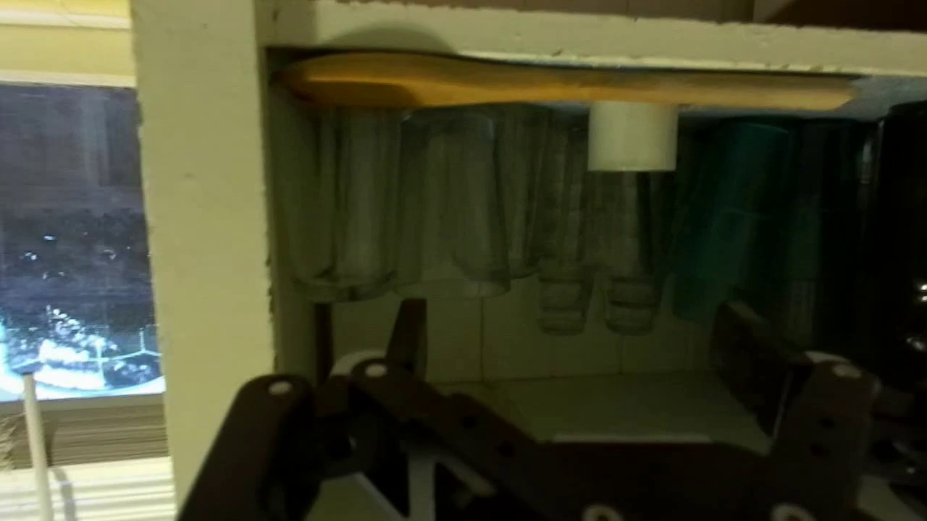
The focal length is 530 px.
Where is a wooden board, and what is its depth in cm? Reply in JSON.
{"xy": [463, 83], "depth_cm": 25.3}
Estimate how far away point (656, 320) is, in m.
0.623
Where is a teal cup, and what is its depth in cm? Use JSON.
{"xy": [746, 210], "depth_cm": 46.5}
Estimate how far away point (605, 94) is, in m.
0.274
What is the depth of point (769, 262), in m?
0.488
